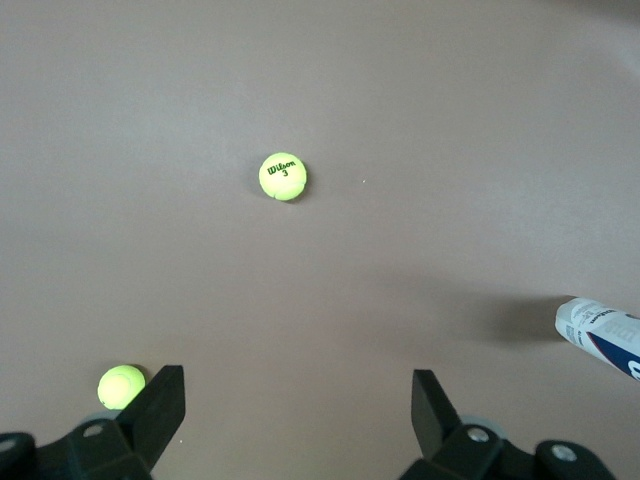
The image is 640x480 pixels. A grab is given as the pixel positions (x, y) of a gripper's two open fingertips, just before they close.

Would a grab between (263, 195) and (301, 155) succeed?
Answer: Yes

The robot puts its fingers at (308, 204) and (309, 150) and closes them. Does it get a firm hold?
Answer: No

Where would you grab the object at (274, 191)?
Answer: [[268, 202], [299, 151]]

